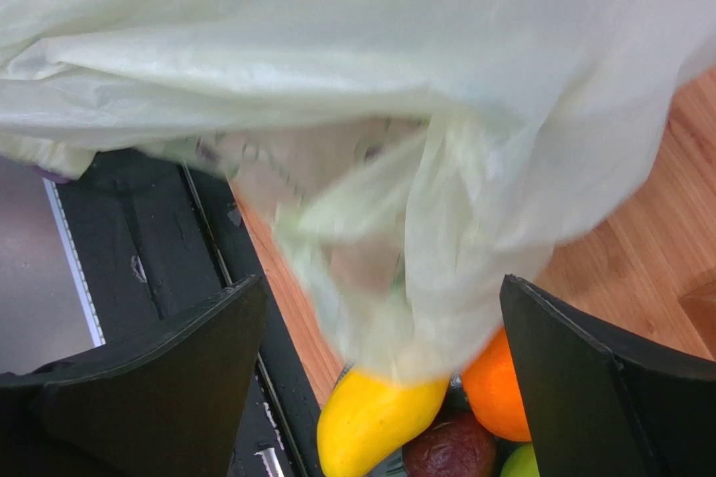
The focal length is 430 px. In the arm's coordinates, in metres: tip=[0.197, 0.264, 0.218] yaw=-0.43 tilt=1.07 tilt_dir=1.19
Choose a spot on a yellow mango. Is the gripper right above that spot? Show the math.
Yellow mango: pixel (378, 413)
Where the gripper would land: (411, 303)
Offset right in the image: about -0.019 m
Offset up in the image: about -0.071 m
Image right, in the arm's axes = (cos(yaw), sin(yaw)) = (cos(-0.43), sin(-0.43)) = (0.909, -0.417)
Image up, in the arm's axes = (-sin(yaw), cos(yaw)) = (0.417, 0.909)
Move = offset right * image right + offset up * image up = -0.019 * (0.909, -0.417) + (-0.071) * (0.417, 0.909) = (-0.047, -0.057) m
New position = tip + move = (0.197, 0.264) + (-0.047, -0.057) = (0.150, 0.207) m
Length of the move = sqrt((-0.047)^2 + (-0.057)^2) = 0.074 m
Lined up (within 0.02 m)? 0.074 >= 0.02, so no
